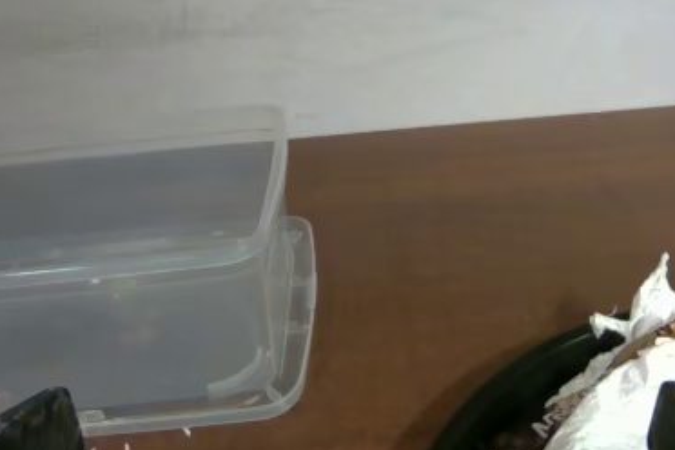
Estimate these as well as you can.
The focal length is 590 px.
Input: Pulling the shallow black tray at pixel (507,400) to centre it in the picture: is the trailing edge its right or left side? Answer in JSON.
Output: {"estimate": "right"}
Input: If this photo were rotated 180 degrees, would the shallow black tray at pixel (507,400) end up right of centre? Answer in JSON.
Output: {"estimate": "no"}
